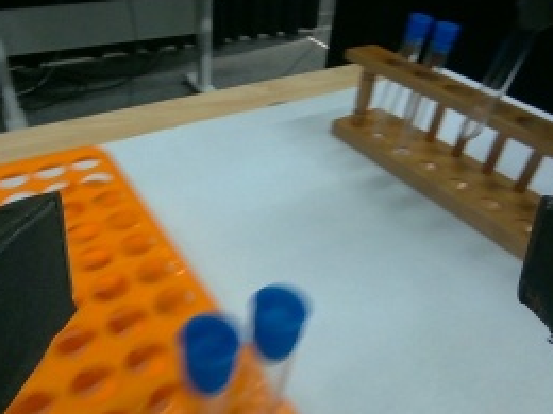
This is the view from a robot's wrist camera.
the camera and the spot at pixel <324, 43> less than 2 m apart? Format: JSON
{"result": false}
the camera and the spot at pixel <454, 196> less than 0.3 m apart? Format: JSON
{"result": false}
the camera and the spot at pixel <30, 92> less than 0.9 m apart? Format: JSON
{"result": false}
